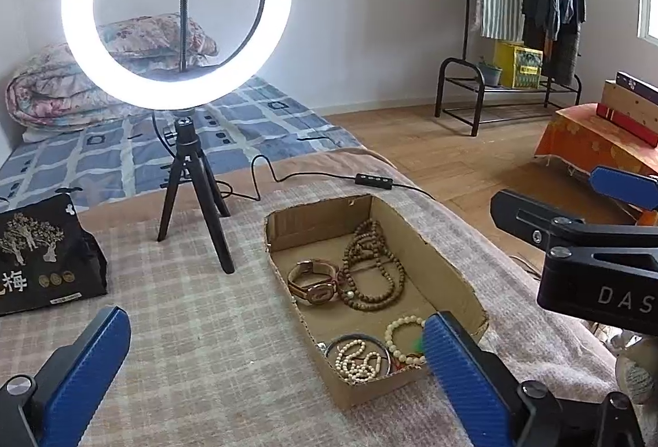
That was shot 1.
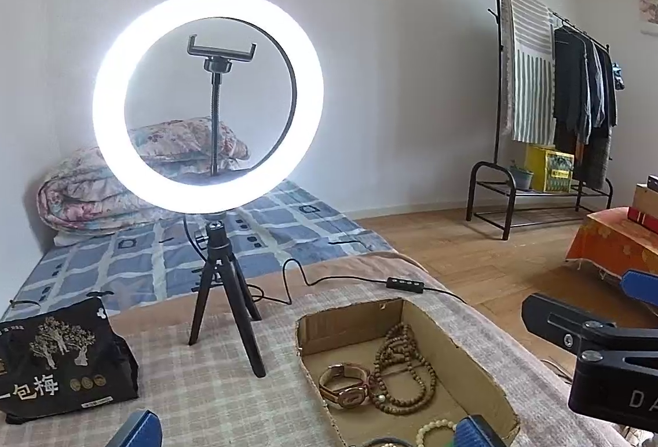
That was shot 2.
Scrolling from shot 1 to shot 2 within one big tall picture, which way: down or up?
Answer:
up
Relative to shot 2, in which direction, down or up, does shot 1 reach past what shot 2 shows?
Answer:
down
